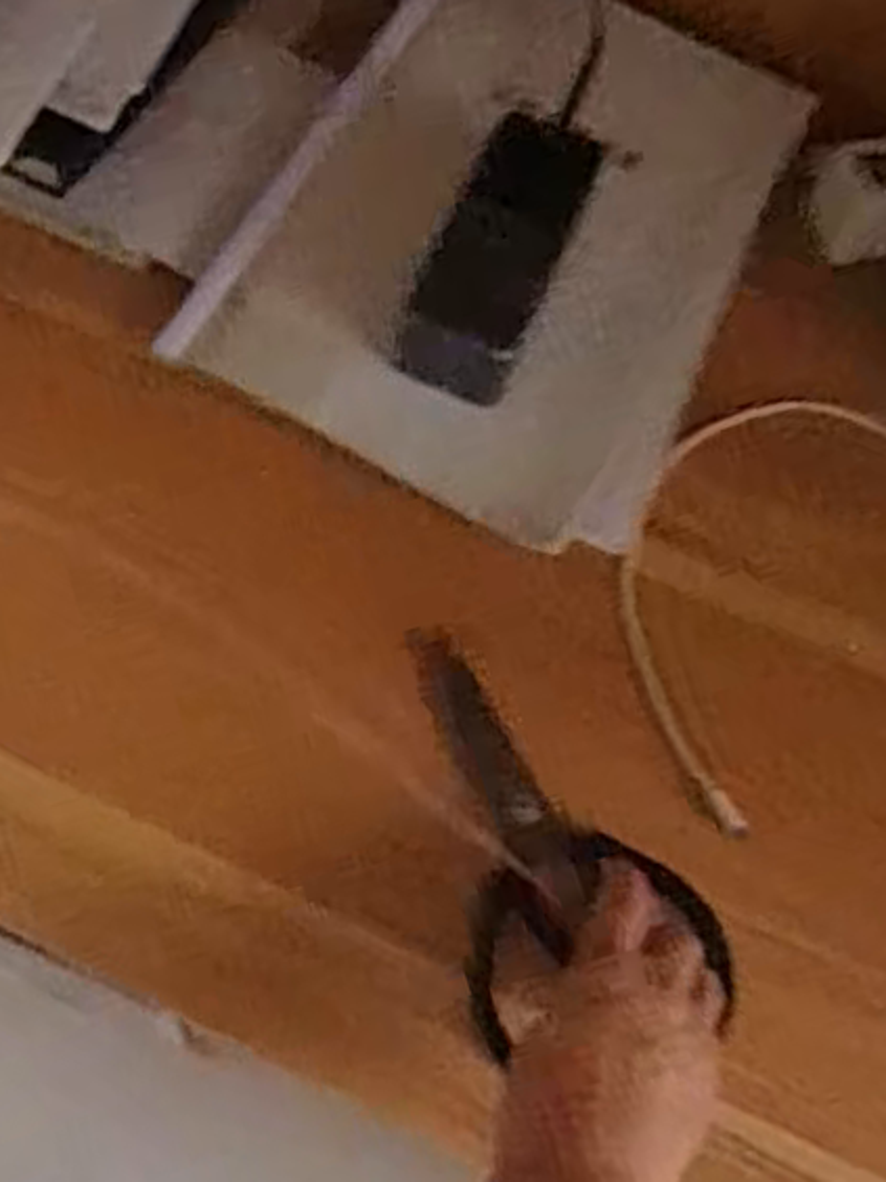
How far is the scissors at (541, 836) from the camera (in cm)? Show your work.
Edge pixels: (431, 628), (503, 1068)
Real span across the view ≈ 19.2 cm
Apparent span = √((503 − 431)² + (1068 − 628)²) = 446 px
Focal length ≈ 1400 px
Depth = focal length × real span / apparent span = 1400 × 19.2 / 446 = 60.3 cm
